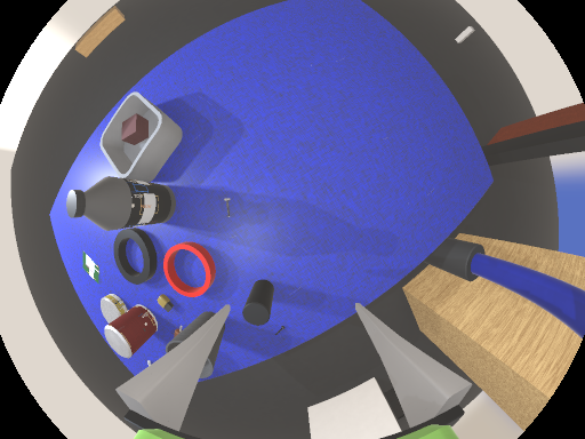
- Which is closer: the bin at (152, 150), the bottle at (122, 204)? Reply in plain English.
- The bottle is the nearer one.
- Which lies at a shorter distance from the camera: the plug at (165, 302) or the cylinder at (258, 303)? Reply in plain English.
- I'd say the cylinder.
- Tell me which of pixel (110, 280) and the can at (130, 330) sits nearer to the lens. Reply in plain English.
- It looks like the can at (130, 330) is nearer.
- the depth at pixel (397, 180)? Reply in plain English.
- It's roughly 12.0 inches from the lens.
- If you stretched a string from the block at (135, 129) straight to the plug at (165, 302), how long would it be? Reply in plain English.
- That's roughly 12.7 inches.
